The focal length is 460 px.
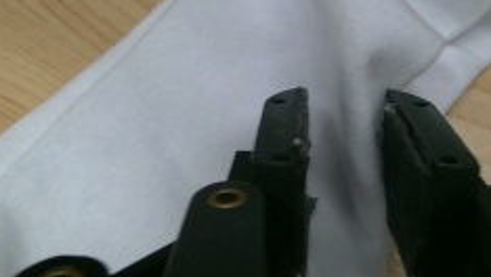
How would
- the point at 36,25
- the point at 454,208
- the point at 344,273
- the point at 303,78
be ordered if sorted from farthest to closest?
the point at 36,25 → the point at 303,78 → the point at 344,273 → the point at 454,208

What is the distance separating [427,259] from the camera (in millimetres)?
71

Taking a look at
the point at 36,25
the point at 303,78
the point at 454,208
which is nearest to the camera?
the point at 454,208

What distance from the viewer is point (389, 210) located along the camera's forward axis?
8.9 centimetres

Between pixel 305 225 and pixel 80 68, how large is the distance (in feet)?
0.284

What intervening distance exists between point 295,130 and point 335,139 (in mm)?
21

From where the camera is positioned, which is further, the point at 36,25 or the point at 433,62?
the point at 36,25

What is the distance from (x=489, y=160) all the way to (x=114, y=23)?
0.113 metres

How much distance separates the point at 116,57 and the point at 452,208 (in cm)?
9.3

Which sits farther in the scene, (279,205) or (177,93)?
(177,93)

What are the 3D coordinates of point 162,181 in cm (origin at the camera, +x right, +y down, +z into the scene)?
(-1.7, 0.9, 10.2)

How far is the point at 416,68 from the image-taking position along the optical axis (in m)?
0.105

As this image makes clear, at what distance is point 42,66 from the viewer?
0.136 metres

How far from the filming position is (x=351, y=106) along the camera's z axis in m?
0.100

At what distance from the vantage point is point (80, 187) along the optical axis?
103 millimetres

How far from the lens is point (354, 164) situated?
0.096 metres

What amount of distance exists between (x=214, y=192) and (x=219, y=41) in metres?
0.058

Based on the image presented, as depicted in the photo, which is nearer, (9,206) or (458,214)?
(458,214)

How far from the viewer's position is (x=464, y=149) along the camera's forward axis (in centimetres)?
7.0

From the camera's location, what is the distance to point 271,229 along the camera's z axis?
76 mm

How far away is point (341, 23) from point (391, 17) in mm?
12

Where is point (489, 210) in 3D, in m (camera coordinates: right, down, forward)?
(0.036, 0.011, 0.063)

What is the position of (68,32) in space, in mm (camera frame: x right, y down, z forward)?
(-51, -31, 140)
